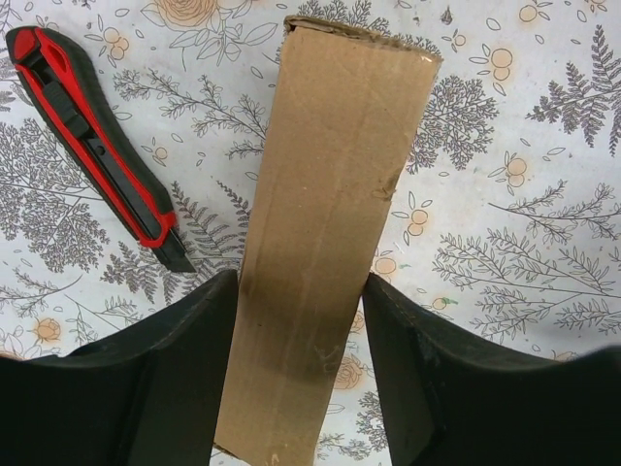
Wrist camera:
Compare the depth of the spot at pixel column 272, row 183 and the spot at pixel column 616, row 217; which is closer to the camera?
The spot at pixel column 272, row 183, I think.

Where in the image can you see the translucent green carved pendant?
I can't tell, because I don't see any translucent green carved pendant.

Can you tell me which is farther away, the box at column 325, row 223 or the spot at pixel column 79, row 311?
Farther: the spot at pixel column 79, row 311

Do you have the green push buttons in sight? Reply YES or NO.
NO.

